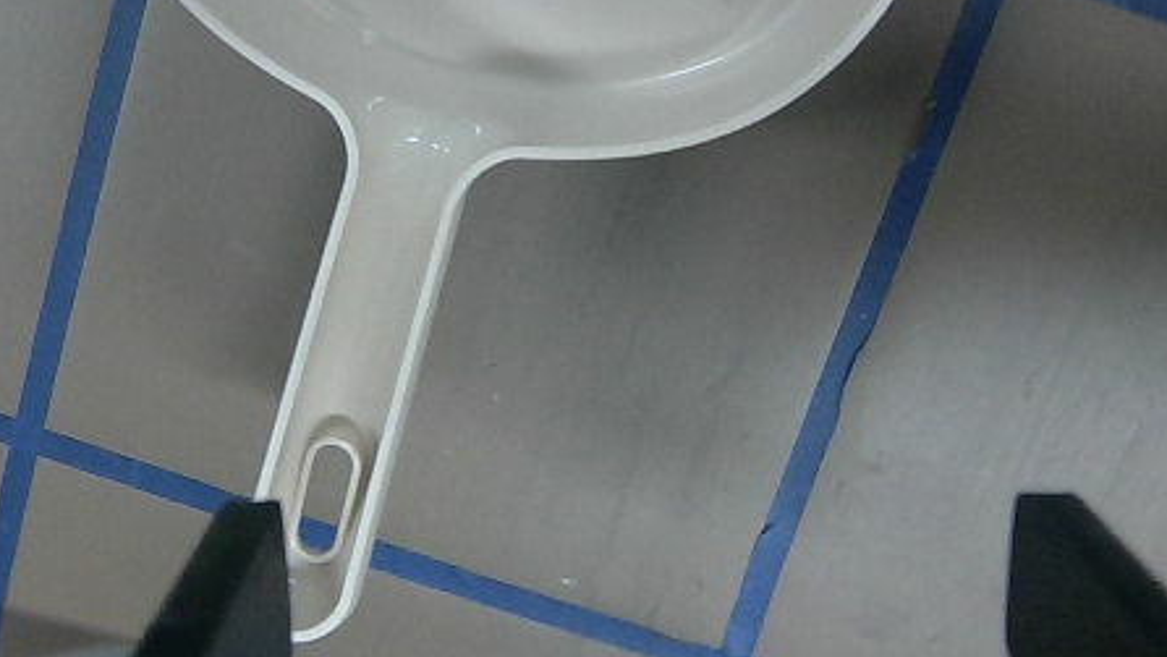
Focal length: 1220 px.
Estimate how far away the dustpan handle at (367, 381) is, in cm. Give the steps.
True size ~ 3.0 cm
Edges: (293, 361), (409, 393)
Apparent size = sqrt((409 - 293)**2 + (393 - 361)**2) = 120 px
Depth = focal length * true size / apparent size = 1220 * 3.0 / 120 = 30.5 cm
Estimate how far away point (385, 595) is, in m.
0.401
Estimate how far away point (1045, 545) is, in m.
0.133
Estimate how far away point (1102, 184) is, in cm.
36.1
